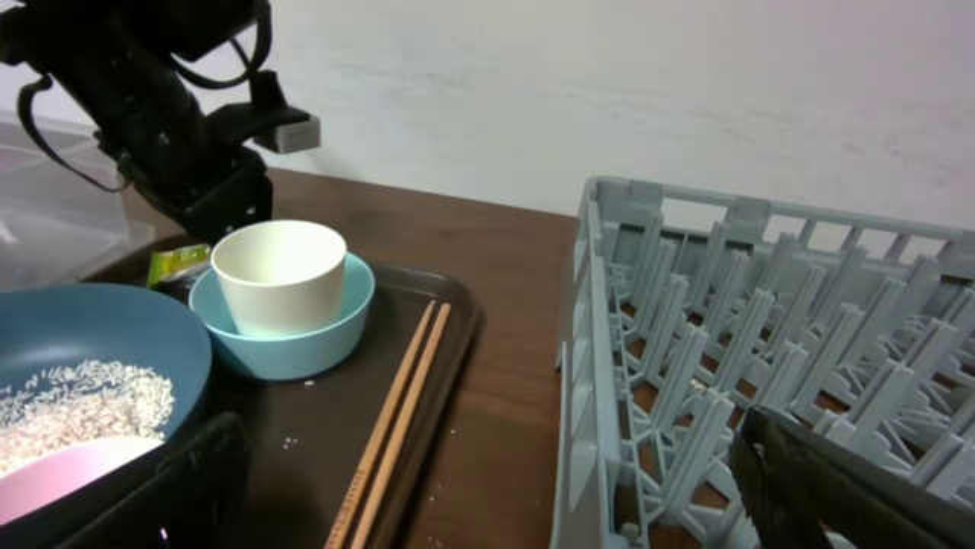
With x right, y down, z forward as the camera axes, give the position of the rice relative to the gripper's fingertips in mm.
[-223, 40, 193]
Estimate the white cup's position minus the fingertip point, component-wise along the camera axes x right, y down, z forward, in mm.
[-137, -43, 238]
